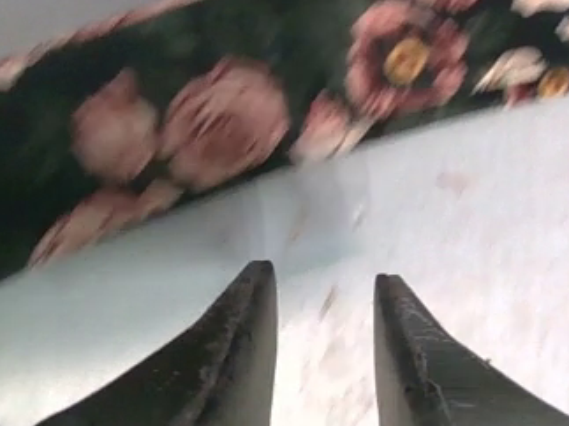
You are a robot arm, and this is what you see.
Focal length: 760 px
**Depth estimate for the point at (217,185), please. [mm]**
138

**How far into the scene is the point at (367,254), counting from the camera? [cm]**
16.3

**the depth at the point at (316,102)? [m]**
0.142

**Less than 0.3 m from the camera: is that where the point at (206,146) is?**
Yes

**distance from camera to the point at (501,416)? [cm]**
7.8

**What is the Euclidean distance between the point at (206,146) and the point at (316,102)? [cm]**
2.3

